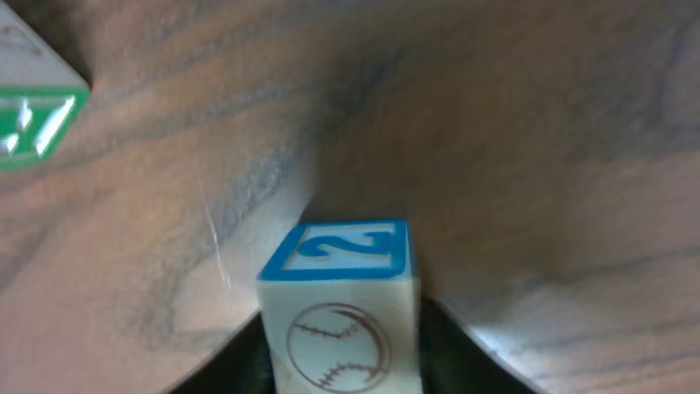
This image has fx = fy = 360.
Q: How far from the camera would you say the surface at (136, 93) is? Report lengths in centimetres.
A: 9.2 cm
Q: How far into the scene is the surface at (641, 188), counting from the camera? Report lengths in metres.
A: 0.078 m
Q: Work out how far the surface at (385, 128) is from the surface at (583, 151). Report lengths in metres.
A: 0.044 m
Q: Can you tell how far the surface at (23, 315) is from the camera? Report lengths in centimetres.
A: 12.3 cm
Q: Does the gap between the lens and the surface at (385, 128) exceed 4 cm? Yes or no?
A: yes
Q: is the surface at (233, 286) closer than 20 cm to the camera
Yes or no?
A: yes
